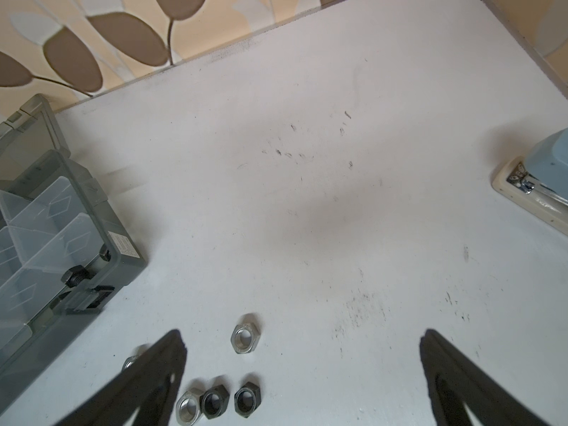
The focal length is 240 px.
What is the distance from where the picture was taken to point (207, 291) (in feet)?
0.883

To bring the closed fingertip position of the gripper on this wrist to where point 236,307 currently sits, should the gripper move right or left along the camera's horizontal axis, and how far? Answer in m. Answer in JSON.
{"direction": "left", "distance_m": 0.056}

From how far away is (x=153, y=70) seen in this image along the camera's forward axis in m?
0.438

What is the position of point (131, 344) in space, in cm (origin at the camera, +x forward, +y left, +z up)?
(27.1, 16.3, -13.2)

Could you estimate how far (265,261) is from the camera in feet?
0.866

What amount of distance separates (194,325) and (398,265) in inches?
8.58

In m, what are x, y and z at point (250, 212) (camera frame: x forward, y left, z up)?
(0.287, 0.038, 0.001)

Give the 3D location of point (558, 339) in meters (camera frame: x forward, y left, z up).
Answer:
(0.181, -0.224, -0.097)

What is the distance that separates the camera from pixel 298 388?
21.8 centimetres

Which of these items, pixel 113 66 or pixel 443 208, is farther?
pixel 113 66

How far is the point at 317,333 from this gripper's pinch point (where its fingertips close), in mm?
147

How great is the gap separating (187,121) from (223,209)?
154 millimetres

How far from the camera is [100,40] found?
1.267 feet

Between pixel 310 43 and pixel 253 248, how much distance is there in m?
0.298

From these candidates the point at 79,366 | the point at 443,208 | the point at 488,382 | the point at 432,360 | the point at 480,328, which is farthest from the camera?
the point at 79,366

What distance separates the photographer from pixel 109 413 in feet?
0.219

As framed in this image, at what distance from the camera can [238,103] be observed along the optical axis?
350 mm

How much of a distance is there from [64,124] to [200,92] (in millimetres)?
249

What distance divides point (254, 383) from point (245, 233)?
0.139 metres

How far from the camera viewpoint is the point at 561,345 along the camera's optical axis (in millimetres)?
179

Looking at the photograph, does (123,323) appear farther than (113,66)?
No

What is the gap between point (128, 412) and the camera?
0.074 m

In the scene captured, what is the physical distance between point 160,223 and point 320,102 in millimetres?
255

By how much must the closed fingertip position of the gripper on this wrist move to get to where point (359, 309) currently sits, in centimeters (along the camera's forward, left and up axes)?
(13.0, -6.6, -3.7)

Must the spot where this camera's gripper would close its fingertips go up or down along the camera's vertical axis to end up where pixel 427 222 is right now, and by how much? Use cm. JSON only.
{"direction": "up", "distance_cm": 4.0}

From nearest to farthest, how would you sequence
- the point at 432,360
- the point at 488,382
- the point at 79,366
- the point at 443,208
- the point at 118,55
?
the point at 488,382 → the point at 432,360 → the point at 443,208 → the point at 79,366 → the point at 118,55
